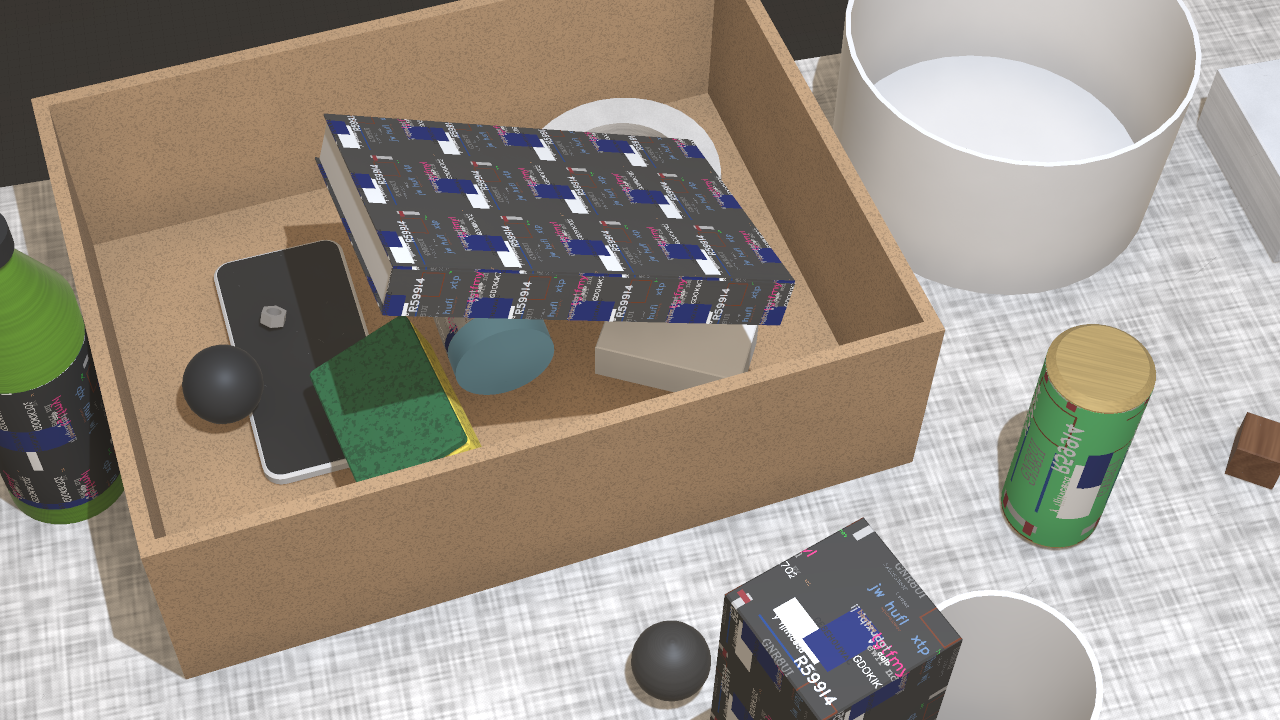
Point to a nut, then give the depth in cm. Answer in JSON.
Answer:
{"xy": [273, 316], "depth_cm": 107.3}

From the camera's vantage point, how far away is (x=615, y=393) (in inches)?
42.17

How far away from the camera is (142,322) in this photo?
109.3 centimetres

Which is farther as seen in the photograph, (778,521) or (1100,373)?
(778,521)

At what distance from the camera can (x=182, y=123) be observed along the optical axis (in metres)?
1.074

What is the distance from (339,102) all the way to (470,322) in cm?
16.7

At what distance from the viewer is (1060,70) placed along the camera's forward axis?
1.219 m

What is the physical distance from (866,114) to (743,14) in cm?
9.4

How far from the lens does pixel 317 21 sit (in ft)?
8.268

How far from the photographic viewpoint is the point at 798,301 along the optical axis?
3.648 ft

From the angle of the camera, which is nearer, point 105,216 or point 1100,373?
point 1100,373

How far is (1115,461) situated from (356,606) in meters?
0.386

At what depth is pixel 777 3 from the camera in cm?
255.9

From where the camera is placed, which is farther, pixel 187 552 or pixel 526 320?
pixel 526 320

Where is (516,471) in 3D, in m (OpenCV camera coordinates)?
(-0.059, 0.053, 0.921)

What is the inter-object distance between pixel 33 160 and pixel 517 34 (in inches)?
56.20

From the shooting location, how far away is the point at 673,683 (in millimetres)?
938

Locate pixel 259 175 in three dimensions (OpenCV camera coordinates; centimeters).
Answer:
(-22.3, -10.8, 112.8)

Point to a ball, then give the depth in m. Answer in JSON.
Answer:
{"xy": [222, 384], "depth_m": 1.016}
